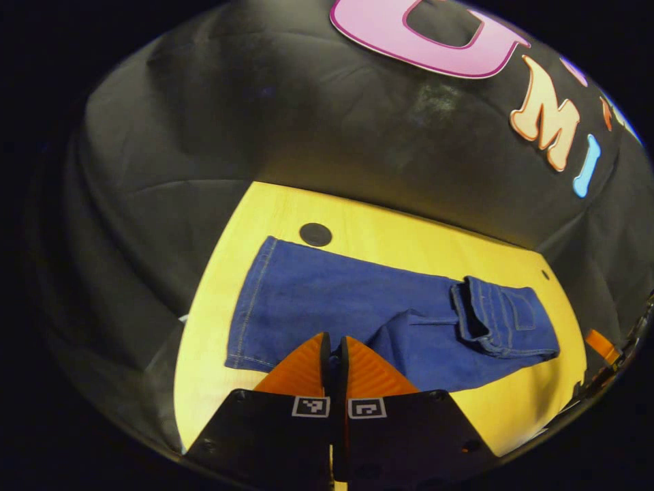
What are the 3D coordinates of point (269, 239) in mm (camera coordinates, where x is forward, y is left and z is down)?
(322, 87, -10)

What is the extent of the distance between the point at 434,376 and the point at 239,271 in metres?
0.290

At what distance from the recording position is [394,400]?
6.1cm

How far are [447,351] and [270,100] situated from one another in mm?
487

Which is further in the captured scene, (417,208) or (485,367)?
(417,208)

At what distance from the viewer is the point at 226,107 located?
0.863 ft

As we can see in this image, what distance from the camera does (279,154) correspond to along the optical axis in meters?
0.356

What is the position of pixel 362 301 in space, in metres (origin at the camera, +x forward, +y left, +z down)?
(0.275, -0.046, 0.083)

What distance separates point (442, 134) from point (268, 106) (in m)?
0.296

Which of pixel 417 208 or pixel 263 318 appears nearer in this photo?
pixel 263 318

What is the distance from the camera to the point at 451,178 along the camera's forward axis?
36.7 centimetres

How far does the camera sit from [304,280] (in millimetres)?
282

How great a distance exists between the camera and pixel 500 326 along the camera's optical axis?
0.224m

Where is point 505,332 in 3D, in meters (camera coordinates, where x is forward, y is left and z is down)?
(0.216, -0.260, 0.145)

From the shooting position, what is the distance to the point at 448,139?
0.980 ft

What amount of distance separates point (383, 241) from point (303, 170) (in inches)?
8.31

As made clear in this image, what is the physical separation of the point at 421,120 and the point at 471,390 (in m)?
0.464

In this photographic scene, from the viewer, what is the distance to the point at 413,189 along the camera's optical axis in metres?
0.402

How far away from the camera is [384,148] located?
33.4 cm

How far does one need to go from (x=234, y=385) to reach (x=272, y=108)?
1.386 feet

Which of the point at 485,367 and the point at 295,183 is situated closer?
the point at 485,367
